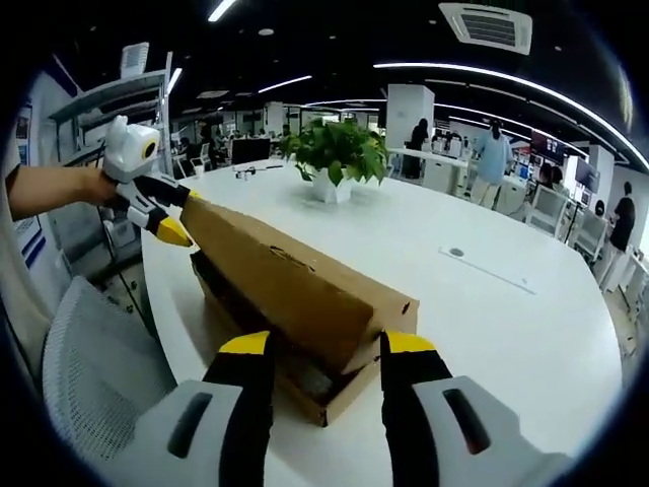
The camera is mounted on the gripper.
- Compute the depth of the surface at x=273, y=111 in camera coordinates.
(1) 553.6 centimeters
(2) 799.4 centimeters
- 1
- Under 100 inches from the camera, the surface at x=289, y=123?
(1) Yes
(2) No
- 2
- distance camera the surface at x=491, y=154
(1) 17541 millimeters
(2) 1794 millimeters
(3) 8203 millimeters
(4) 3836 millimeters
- 2
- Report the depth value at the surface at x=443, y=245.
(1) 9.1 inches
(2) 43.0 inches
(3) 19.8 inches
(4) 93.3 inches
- 3
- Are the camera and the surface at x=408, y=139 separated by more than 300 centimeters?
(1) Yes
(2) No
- 1
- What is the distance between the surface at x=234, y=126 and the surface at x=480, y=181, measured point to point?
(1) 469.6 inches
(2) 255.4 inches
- 2
